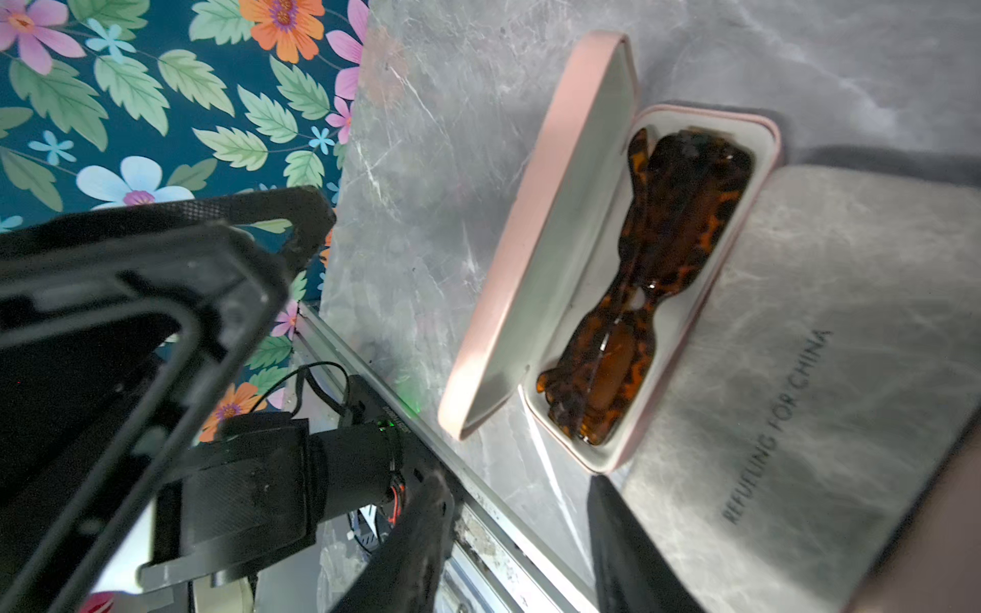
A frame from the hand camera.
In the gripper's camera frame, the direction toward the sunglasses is up.
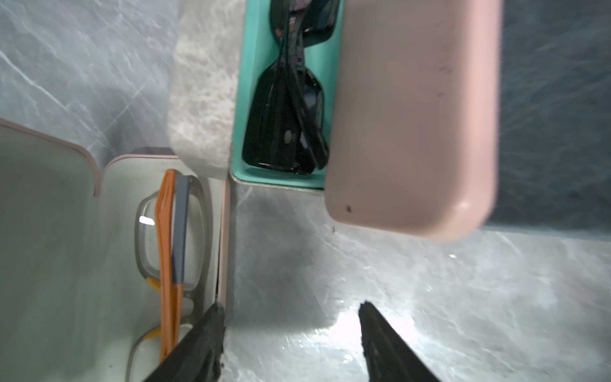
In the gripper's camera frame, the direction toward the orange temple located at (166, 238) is up.
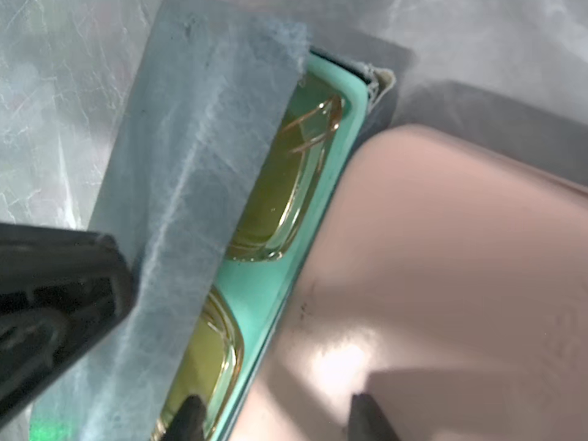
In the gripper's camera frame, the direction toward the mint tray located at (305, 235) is up.
